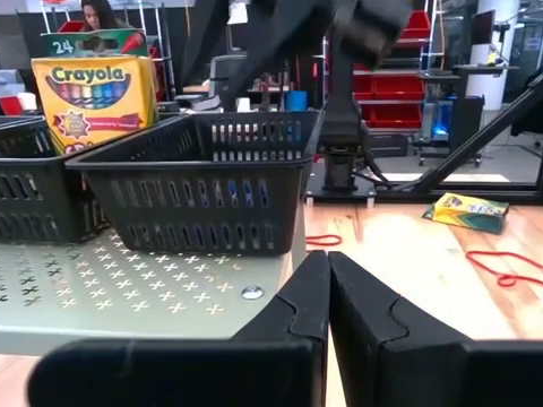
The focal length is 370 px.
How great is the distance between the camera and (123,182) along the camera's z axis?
17.0 cm

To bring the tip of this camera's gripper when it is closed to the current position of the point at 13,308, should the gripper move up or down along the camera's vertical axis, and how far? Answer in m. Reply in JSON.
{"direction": "down", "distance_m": 0.024}

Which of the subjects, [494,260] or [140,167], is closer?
[140,167]

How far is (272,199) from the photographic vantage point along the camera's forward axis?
0.164 meters

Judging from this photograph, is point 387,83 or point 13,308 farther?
point 387,83

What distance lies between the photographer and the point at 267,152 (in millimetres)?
300

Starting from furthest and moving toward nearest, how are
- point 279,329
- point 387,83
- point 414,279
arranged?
point 387,83 > point 414,279 > point 279,329

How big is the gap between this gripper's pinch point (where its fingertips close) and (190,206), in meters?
0.086

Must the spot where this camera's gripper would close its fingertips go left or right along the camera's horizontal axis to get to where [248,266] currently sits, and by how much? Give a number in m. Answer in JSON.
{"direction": "left", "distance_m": 0.028}

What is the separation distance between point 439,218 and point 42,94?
20.90 inches

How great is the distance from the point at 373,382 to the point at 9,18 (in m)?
5.059

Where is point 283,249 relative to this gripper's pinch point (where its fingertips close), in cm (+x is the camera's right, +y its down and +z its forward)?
(-1.1, 0.3, 7.4)

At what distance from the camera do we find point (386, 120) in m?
3.939

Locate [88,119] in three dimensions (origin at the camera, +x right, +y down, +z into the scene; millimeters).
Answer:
(-131, -61, 273)

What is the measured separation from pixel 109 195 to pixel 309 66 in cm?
390.8

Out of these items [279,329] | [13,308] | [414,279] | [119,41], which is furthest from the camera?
[414,279]

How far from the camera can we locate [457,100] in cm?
323.4

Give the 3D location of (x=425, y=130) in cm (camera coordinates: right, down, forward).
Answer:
(160.4, -75.6, 370.2)

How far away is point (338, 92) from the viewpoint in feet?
1.905

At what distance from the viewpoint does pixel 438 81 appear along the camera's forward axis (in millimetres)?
3506

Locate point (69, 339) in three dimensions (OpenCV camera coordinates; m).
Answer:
(-0.077, 0.052, 0.144)

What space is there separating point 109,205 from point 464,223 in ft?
1.710

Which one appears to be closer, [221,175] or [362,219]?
[221,175]

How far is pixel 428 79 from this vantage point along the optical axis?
3518mm

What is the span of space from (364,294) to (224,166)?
9.7 cm

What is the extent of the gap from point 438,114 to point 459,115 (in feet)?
1.187

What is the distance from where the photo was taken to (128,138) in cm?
21.7
